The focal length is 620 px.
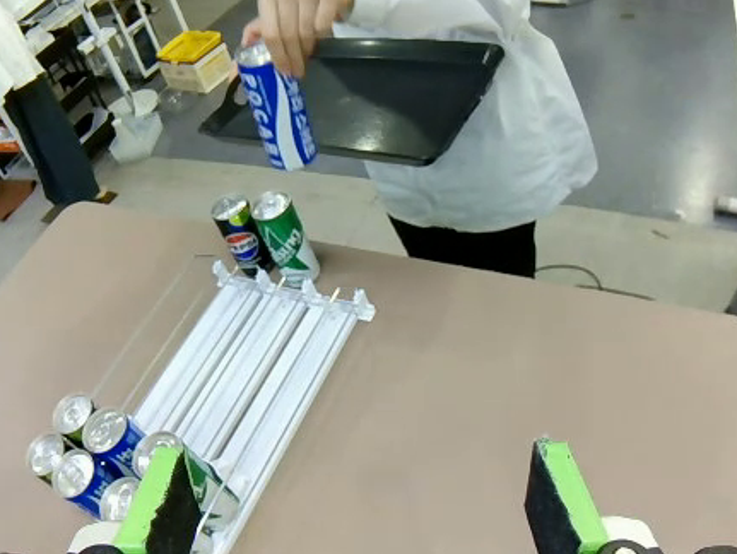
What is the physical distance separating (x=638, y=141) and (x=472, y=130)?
1607 mm

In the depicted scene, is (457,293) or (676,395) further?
(457,293)

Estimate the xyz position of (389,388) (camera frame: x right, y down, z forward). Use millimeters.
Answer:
(22, 124, 680)

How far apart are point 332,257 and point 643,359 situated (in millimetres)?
424

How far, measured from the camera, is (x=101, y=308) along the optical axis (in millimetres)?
897

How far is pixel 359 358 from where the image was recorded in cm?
71.8

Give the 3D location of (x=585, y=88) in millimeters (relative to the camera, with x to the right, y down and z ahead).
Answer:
(908, -788, 2420)

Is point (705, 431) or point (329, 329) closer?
point (705, 431)

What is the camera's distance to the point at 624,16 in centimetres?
274.9

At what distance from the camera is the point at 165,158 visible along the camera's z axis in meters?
2.82

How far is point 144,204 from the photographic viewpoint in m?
2.61

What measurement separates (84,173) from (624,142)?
220.5 centimetres

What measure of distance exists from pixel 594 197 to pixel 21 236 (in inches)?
101.03

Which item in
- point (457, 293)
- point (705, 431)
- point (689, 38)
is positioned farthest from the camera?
point (689, 38)

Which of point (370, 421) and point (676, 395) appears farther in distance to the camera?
point (370, 421)

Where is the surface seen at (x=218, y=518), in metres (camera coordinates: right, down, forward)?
(-0.157, 0.252, 0.604)

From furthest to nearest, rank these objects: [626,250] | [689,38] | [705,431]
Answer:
[689,38] → [626,250] → [705,431]

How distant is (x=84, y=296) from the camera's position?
92.9 centimetres

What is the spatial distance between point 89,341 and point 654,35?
276.7 centimetres

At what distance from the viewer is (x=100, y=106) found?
10.061 ft

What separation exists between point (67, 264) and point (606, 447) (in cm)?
89.2

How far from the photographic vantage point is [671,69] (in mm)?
2386

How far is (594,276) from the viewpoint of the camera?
178.8cm
